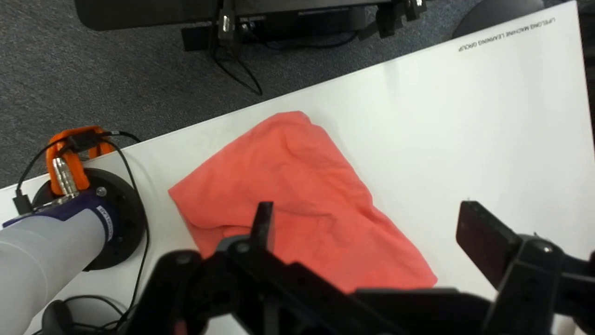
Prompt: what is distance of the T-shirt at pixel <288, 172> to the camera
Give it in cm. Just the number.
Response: 51.0

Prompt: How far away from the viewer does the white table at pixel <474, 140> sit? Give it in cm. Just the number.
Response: 55.0

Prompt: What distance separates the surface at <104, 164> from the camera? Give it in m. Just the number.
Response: 0.506

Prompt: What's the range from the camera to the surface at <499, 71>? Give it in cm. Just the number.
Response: 53.0

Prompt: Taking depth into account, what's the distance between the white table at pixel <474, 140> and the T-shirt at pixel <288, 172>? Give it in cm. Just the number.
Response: 30.6

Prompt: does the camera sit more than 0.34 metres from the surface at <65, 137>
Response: yes

